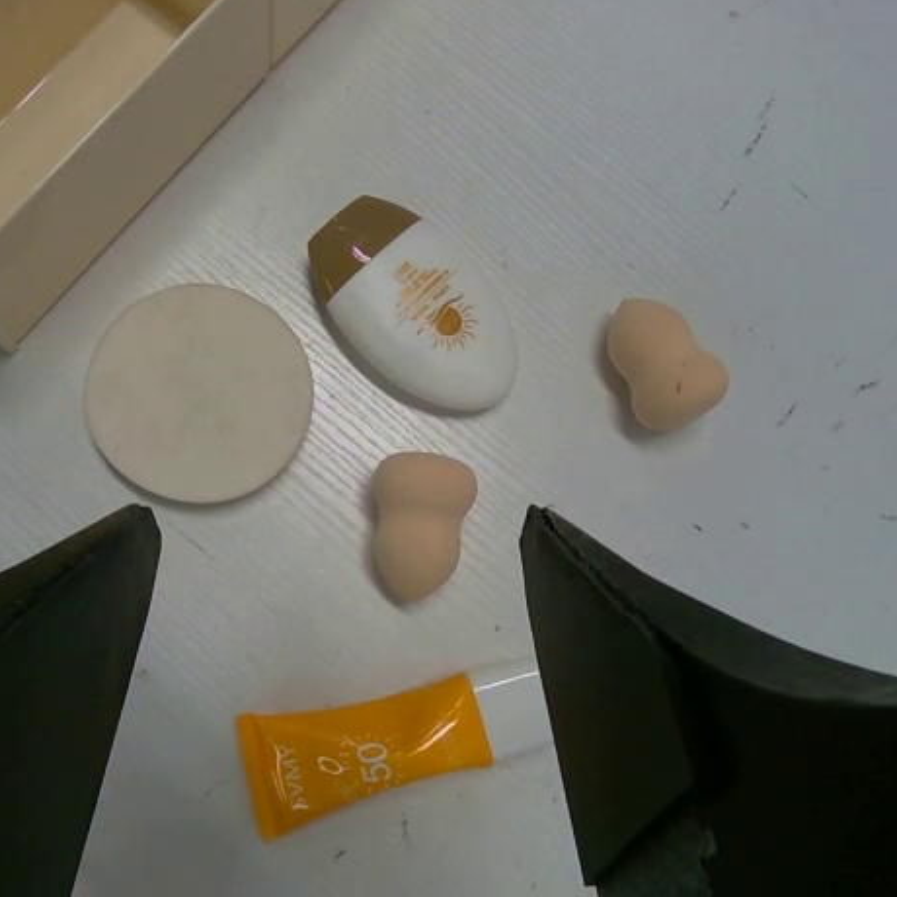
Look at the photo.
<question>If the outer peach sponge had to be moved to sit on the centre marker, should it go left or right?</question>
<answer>left</answer>
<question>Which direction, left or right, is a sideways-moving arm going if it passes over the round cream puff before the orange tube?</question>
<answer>right</answer>
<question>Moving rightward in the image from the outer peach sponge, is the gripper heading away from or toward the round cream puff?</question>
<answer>away from</answer>
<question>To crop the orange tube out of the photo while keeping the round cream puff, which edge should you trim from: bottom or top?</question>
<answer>bottom</answer>
